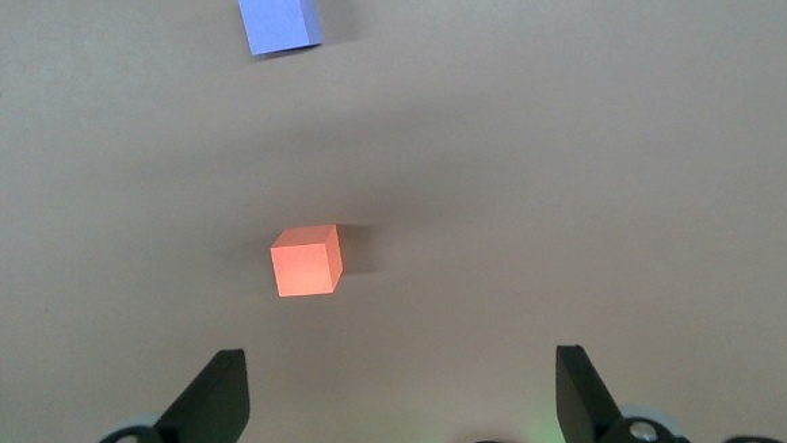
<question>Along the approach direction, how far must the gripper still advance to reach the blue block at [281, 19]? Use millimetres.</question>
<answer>approx. 368 millimetres</answer>
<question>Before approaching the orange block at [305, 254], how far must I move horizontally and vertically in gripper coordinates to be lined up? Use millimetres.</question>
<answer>left 130 millimetres, then down 86 millimetres</answer>
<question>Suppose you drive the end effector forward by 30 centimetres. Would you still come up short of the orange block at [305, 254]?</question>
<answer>yes</answer>
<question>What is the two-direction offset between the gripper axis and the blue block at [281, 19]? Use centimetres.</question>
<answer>left 13.7 centimetres, then up 16.0 centimetres</answer>
